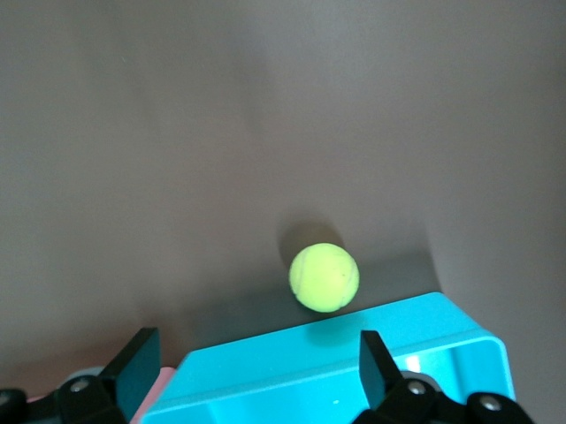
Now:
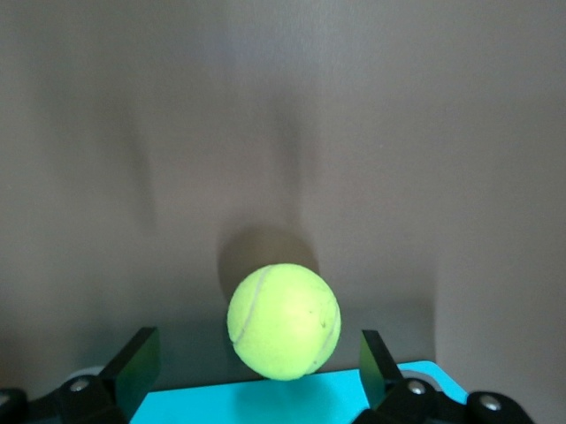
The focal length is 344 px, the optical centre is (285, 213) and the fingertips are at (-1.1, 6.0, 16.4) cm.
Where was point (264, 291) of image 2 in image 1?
[307, 262]
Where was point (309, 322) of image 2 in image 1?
[335, 275]
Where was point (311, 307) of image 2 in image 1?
[334, 266]
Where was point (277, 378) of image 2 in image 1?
[321, 310]
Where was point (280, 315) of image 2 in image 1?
[318, 274]
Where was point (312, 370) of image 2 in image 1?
[343, 302]
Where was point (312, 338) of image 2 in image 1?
[338, 283]
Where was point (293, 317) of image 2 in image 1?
[325, 273]
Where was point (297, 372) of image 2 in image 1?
[334, 304]
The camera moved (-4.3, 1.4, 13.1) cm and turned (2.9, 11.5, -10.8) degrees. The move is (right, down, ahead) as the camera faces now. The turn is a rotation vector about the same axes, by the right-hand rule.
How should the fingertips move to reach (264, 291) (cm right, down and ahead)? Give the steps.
In image 1: (307, 262)
Lens distortion: small
Corrected for the turn = (307, 262) rotated by (-2.9, -11.5, 10.8) degrees = (226, 277)
Disparity in x = 226 - 264 = -38 px
Pixels from centre = 226 - 285 = -59 px
Depth = (focal length * move right - pixels from centre * move ahead) / disparity = (344 * (-4.3) - (-59) * 13.1) / (-38) = (-1479.2 - (-772.9)) / (-38) = -706.3 / (-38) = 18.6 cm
Right of the camera = (x - centre x) * depth / focal length = (264 - 285) * 18.6 / 344 = -1.1 cm
Down from the camera = (y - centre y) * depth / focal length = (291 - 213) * 18.6 / 344 = 4.2 cm
From the fingertips = (right, down, depth) - fingertips = (-1.1, 4.2, 18.6) - (-1.1, 6.0, 16.4) = (0.0, -1.8, 2.2) cm
Between the fingers? no
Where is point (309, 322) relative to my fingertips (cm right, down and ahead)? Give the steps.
In image 1: (335, 275)
Lens distortion: small
Corrected for the turn = (335, 275) rotated by (-2.9, -11.5, 10.8) degrees = (252, 295)
Disparity in x = 252 - 309 = -57 px
Pixels from centre = 252 - 285 = -33 px
Depth = (focal length * move right - pixels from centre * move ahead) / disparity = (344 * (-4.3) - (-33) * 13.1) / (-57) = (-1479.2 - (-432.3)) / (-57) = -1046.9 / (-57) = 18.4 cm
Right of the camera = (x - centre x) * depth / focal length = (309 - 285) * 18.4 / 344 = 1.3 cm
Down from the camera = (y - centre y) * depth / focal length = (322 - 213) * 18.4 / 344 = 5.8 cm
From the fingertips = (right, down, depth) - fingertips = (1.3, 5.8, 18.4) - (-1.1, 6.0, 16.4) = (2.4, -0.2, 2.0) cm
Between the fingers? no
